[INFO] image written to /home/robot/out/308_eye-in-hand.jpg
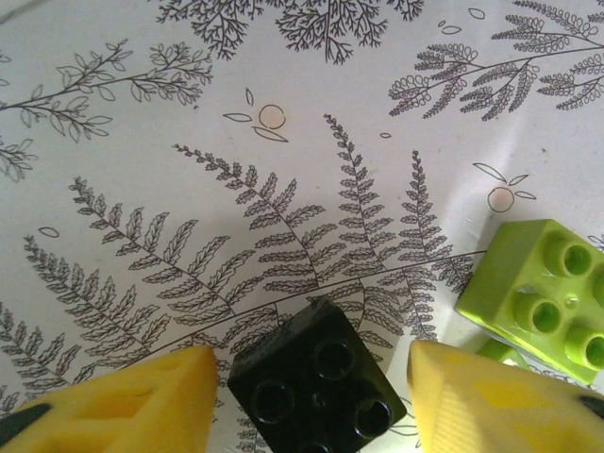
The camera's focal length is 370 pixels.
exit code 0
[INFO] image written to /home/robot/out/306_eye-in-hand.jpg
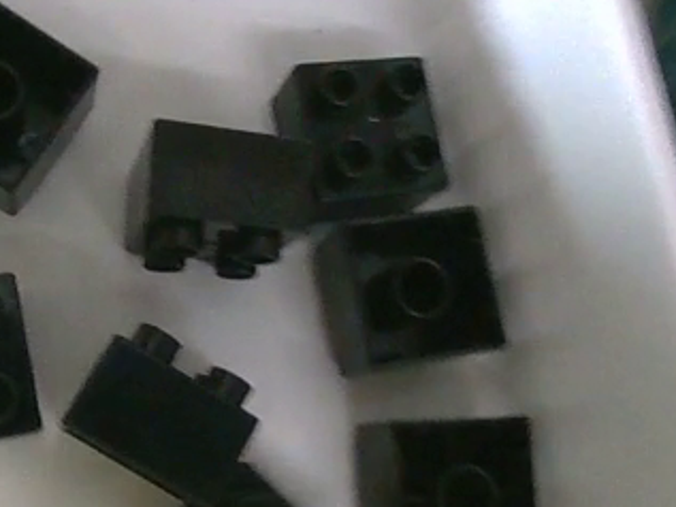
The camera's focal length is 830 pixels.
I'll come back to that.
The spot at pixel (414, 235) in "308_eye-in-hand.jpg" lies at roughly 10.9 cm from the camera.
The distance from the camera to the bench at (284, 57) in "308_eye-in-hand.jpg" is 10.6 cm.
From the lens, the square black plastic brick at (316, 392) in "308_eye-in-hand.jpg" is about 8.4 cm away.
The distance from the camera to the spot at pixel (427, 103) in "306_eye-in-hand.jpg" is 19.3 cm.
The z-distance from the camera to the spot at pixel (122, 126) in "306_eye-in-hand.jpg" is 18.8 cm.
